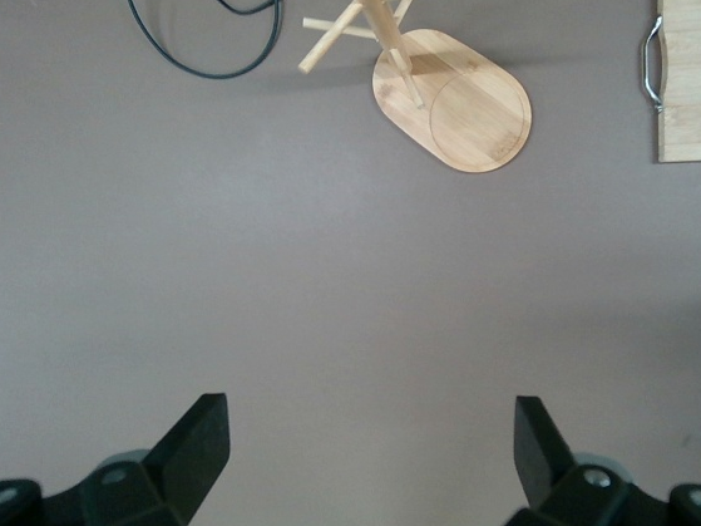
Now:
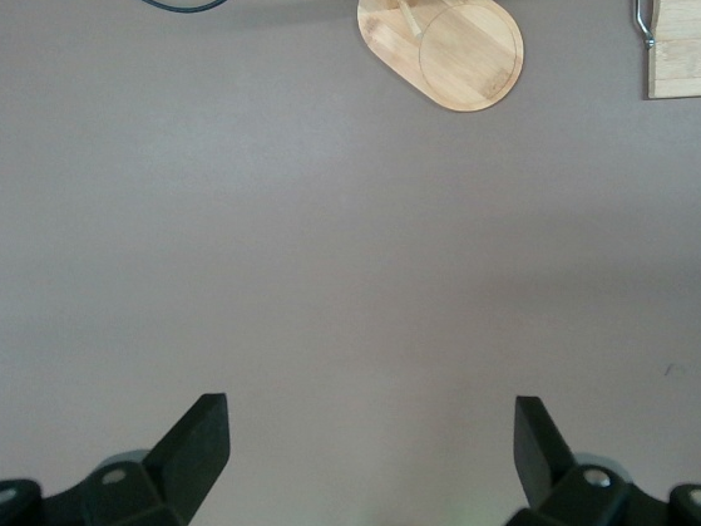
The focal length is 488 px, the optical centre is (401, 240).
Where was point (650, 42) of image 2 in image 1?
[658, 107]
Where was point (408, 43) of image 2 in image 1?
[419, 107]
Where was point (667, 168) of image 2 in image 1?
[680, 232]
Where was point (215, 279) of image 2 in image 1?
[231, 325]
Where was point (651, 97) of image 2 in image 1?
[661, 161]
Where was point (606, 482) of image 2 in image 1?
on the gripper
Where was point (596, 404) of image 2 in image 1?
hidden
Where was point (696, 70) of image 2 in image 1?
out of view
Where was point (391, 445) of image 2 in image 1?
[395, 501]
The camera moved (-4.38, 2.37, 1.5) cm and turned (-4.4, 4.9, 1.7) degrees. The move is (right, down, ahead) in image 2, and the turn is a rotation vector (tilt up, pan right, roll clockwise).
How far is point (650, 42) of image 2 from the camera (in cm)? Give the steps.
In image 1: (658, 107)
Lens distortion: small
With the camera's turn undone = (658, 107) rotated by (4.4, -4.9, -1.7) degrees = (608, 65)
Shift in x = 608 − 650 = -42 px
Pixels from centre = 608 − 401 = 207 px
Depth = (focal length × move right − pixels from centre × move ahead) / shift = (488 × (-4.38) − 207 × 1.5) / (-42) = (-2137.44 − 310.5) / (-42) = -2447.94 / (-42) = 58.3 cm
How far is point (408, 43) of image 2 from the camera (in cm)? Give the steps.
In image 1: (419, 107)
Lens distortion: small
With the camera's turn undone = (419, 107) rotated by (4.4, -4.9, -1.7) degrees = (373, 66)
Shift in x = 373 − 408 = -35 px
Pixels from centre = 373 − 401 = -28 px
Depth = (focal length × move right − pixels from centre × move ahead) / shift = (488 × (-4.38) − (-28) × 1.5) / (-35) = (-2137.44 − (-42)) / (-35) = -2095.44 / (-35) = 59.9 cm
